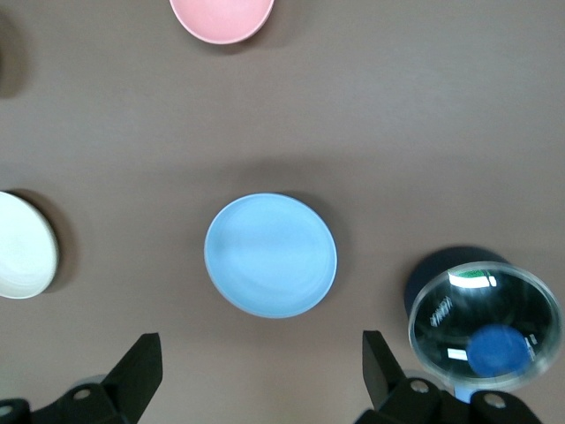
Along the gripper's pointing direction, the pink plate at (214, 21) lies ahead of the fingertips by 309 mm.
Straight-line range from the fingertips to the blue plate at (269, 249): 349 mm.
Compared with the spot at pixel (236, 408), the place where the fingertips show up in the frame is higher.
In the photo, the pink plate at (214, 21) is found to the left of the gripper.
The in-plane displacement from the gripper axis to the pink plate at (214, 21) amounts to 77 mm to the left and 274 mm up.
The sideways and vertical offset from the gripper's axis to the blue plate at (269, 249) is 8 mm to the left and 35 mm down.
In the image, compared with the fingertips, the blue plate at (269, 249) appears higher.
